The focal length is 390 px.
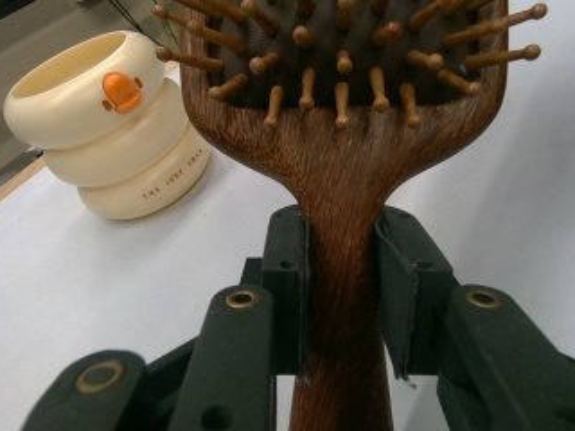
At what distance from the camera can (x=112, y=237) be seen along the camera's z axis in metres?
0.281

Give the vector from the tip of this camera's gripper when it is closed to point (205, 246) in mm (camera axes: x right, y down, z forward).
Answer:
(-63, 12, 128)

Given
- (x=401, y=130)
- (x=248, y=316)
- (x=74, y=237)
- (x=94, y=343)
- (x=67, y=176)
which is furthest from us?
(x=74, y=237)

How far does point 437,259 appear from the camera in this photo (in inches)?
2.88

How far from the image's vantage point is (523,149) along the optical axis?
0.683 feet

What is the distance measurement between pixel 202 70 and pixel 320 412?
0.261 feet

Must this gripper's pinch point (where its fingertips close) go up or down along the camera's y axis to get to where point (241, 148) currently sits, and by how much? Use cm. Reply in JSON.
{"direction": "up", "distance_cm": 2.2}

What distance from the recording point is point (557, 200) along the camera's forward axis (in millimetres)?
180

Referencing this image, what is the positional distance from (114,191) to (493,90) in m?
0.240

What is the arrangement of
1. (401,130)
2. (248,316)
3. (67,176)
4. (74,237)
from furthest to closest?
1. (74,237)
2. (67,176)
3. (401,130)
4. (248,316)

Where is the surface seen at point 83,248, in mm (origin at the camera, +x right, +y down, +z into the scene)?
(-146, 24, 283)

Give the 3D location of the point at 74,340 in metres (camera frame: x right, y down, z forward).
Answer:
(-0.121, 0.071, 0.225)

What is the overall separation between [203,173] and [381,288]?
23.4 centimetres

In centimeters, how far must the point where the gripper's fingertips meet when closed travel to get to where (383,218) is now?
2.5

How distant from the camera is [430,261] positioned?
7.2 centimetres

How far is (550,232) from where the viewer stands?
0.170 m

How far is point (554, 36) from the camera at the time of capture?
268 millimetres

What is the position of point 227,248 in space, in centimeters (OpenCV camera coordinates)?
(-3.6, 2.0, 23.4)

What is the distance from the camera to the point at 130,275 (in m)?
0.247

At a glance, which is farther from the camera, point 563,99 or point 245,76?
point 563,99

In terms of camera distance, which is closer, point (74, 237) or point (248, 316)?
point (248, 316)

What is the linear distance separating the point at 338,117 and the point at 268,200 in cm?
17.4

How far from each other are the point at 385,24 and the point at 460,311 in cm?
6.0

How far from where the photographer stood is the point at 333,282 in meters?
0.087

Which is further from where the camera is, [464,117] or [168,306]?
[168,306]

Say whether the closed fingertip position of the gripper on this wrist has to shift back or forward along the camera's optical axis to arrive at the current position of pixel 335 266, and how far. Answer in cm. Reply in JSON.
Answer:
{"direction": "back", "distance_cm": 2.6}

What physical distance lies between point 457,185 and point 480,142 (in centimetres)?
3.8
